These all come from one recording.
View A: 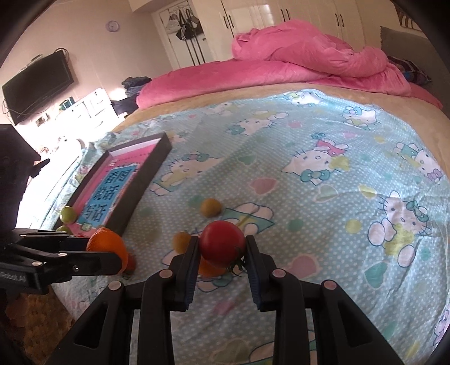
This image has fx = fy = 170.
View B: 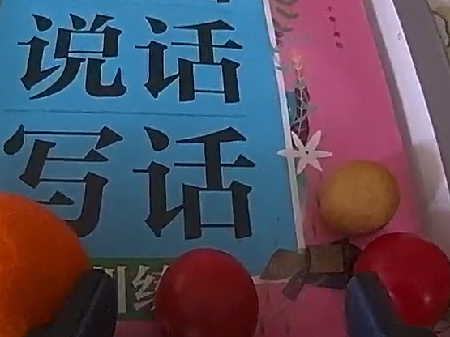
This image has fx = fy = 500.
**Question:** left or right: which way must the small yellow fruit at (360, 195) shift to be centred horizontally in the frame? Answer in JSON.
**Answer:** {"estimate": "left"}

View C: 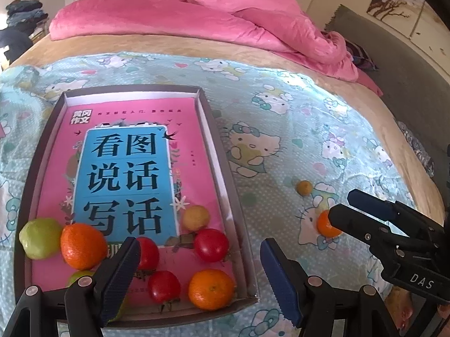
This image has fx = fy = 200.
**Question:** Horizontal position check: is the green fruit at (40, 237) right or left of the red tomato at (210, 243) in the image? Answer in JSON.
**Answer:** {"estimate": "left"}

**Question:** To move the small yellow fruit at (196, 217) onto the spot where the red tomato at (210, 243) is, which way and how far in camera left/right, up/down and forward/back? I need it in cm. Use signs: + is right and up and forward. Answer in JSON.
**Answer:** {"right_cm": 1.3, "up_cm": -2.2, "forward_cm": -1.5}

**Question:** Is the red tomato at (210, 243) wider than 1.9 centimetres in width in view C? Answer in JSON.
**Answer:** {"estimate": true}

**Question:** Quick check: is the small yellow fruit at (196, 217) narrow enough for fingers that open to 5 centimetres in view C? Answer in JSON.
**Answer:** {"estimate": true}

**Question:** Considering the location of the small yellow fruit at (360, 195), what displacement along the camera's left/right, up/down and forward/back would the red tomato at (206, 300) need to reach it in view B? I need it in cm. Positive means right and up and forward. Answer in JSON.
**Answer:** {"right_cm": 4.7, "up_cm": 2.5, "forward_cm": 2.9}

